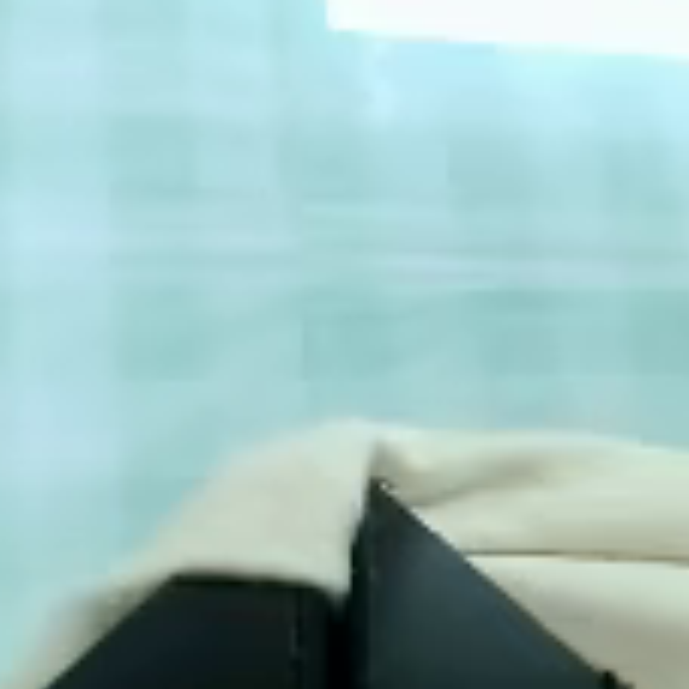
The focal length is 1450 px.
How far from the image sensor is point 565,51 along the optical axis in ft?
2.275

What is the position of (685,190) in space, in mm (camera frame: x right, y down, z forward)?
(162, -73, 687)

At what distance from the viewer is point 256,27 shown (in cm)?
64.4

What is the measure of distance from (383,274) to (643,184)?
0.475 feet

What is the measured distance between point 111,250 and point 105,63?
8.7 cm

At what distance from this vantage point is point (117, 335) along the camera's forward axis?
1.880 ft

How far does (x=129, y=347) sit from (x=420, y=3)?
227mm

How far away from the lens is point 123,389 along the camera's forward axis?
566mm

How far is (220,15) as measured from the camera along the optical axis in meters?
0.640

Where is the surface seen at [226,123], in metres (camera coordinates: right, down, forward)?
(-0.050, -0.095, 0.621)

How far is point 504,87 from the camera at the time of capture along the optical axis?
674mm

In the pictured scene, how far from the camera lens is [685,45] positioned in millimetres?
719

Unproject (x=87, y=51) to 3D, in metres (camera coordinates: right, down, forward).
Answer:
(-0.109, -0.124, 0.612)

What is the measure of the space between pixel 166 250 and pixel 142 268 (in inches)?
0.52

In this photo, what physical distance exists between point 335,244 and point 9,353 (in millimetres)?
146

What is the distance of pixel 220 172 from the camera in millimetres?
612

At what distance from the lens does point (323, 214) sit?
2.037ft

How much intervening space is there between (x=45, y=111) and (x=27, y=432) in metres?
0.137
